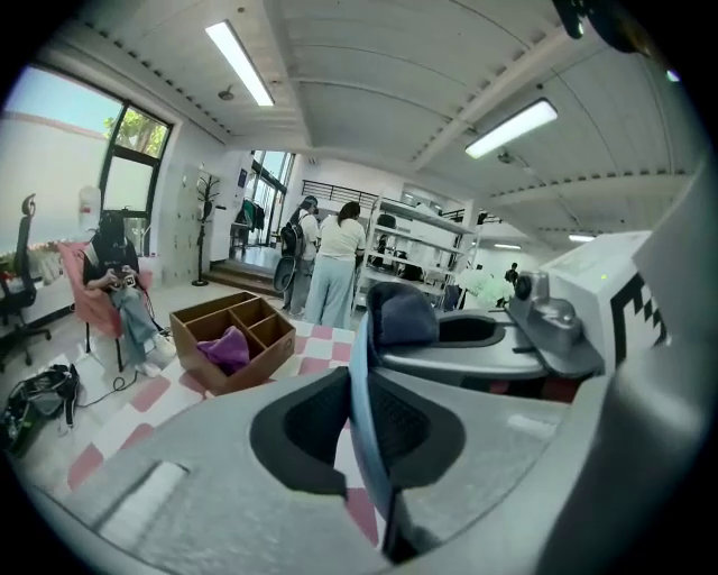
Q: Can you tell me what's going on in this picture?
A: A gripper is working over a table with a pink and white checked covering and a brown divided box, in a bright room where one person sits in a pink chair and others stand near white shelves.
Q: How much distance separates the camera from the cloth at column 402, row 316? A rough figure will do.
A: That's 11 cm.
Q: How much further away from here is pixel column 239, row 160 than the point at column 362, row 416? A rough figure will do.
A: Roughly 291 cm farther from the camera.
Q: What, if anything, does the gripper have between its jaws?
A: It is holding a piece of blue fabric.
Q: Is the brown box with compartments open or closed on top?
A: Open on top
